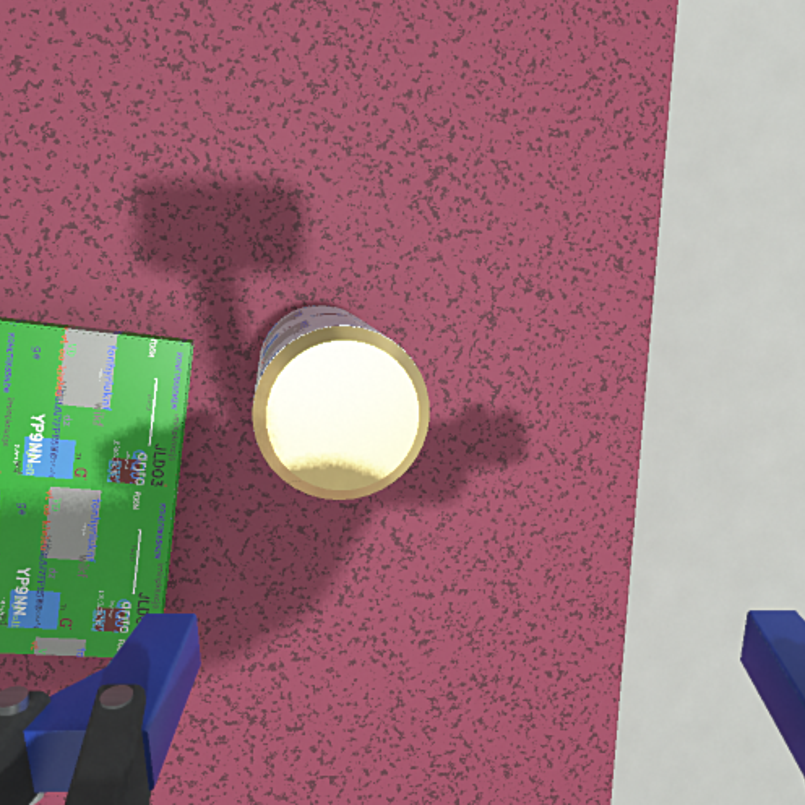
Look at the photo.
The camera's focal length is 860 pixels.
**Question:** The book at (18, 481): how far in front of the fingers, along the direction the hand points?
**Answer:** About 19.2 cm, forward only.

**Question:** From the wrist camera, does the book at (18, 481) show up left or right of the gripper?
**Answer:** Left, that's it.

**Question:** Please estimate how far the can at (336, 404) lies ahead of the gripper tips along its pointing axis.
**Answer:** Roughly 10.8 cm ahead of the tips.

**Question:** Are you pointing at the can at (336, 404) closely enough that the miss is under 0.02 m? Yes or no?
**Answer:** No

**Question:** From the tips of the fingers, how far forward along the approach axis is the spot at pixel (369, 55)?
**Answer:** 26.9 cm ahead.

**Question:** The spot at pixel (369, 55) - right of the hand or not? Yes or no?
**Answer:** No

